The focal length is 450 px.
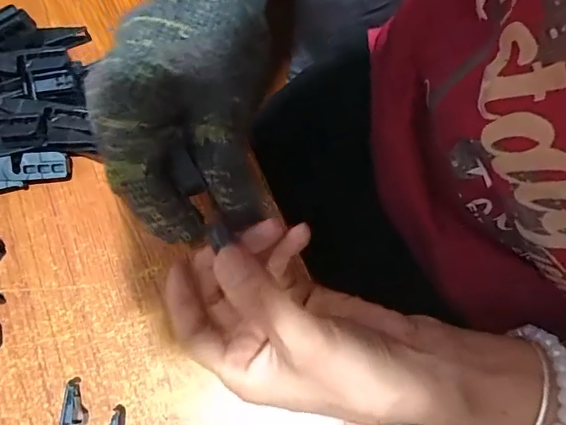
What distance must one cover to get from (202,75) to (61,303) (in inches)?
6.12

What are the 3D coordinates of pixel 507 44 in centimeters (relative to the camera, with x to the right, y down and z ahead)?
(9.4, -7.2, 20.5)

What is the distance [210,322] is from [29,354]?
0.354 feet

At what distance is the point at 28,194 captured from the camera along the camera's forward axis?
10.40 inches

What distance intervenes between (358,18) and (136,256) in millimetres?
418

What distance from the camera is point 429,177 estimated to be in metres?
0.313

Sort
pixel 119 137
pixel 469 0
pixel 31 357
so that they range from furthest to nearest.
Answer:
pixel 469 0
pixel 31 357
pixel 119 137

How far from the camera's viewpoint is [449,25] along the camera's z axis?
0.945 ft

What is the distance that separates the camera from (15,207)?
26.1 cm

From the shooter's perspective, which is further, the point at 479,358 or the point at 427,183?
the point at 427,183

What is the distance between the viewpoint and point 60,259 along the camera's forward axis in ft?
0.828

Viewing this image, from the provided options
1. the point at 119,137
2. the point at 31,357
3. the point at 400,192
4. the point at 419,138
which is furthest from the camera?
the point at 400,192

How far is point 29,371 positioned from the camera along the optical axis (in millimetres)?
229

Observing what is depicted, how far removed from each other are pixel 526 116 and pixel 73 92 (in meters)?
0.245

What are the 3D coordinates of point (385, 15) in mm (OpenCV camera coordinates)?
(116, -227, 536)

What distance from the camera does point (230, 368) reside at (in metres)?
0.204

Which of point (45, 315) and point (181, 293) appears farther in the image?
point (45, 315)

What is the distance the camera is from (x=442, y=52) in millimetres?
289

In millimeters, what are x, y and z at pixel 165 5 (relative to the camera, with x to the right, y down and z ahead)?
(-50, -88, 186)

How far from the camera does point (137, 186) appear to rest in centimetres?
18.3

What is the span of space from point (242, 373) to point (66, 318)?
11.2 cm

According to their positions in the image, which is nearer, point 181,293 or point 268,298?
point 268,298

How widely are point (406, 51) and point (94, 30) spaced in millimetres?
221
